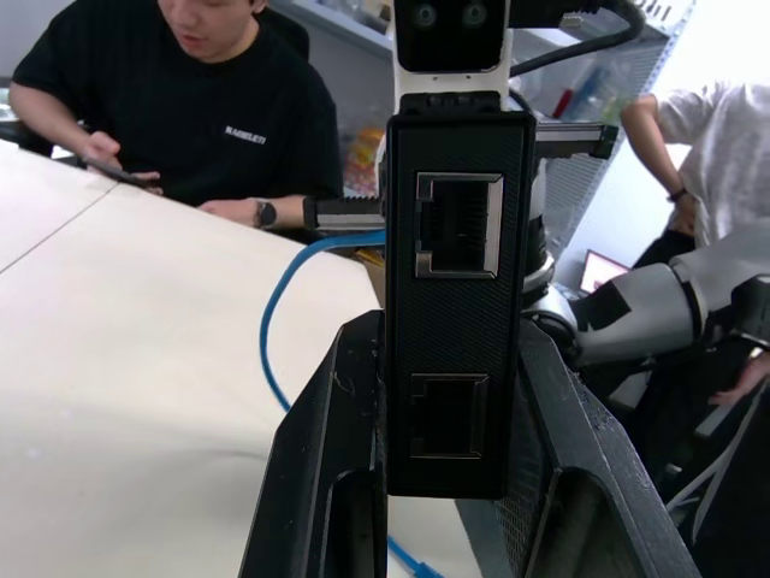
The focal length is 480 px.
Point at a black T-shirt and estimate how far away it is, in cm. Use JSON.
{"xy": [199, 104], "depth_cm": 84.6}
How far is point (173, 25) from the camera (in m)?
0.782
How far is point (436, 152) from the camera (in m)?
0.071
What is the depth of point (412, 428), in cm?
7.3
